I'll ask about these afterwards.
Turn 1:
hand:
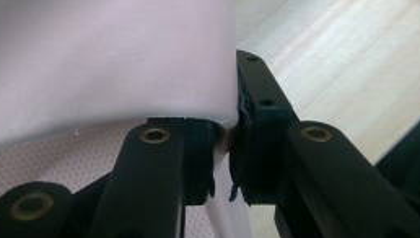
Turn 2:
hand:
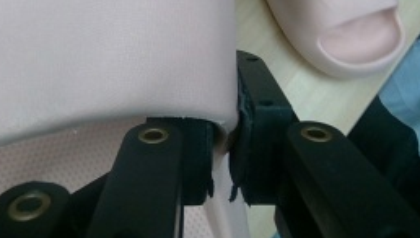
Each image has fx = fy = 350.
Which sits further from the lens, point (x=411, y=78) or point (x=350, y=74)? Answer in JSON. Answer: {"estimate": "point (x=411, y=78)"}
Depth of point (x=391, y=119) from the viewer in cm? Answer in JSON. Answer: {"estimate_cm": 44.8}
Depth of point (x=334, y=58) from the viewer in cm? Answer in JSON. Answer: {"estimate_cm": 33.9}
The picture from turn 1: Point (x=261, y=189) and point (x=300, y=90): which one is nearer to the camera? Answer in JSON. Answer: {"estimate": "point (x=261, y=189)"}
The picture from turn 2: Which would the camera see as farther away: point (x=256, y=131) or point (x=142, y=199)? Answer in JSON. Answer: {"estimate": "point (x=256, y=131)"}
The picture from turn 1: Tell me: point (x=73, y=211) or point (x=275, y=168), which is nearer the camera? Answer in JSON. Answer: {"estimate": "point (x=73, y=211)"}
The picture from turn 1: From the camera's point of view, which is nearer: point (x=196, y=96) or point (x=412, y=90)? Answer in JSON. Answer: {"estimate": "point (x=196, y=96)"}
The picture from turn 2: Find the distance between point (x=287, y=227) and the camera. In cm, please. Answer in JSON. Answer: {"estimate_cm": 8.4}
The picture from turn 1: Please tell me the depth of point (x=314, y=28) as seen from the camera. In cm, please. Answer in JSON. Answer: {"estimate_cm": 20.0}
